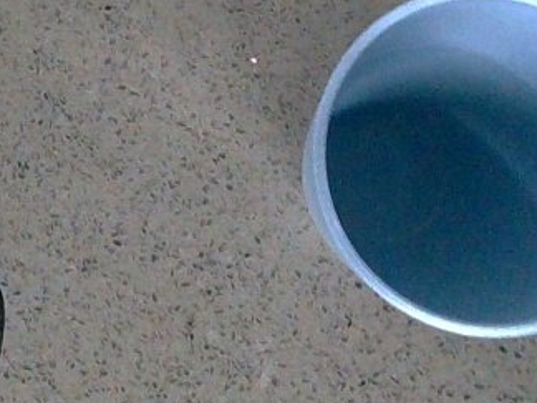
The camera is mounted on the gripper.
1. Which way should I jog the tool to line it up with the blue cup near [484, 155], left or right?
right
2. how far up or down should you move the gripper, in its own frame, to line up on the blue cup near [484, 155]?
Down by 4.9cm.
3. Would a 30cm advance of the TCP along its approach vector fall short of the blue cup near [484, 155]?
No.
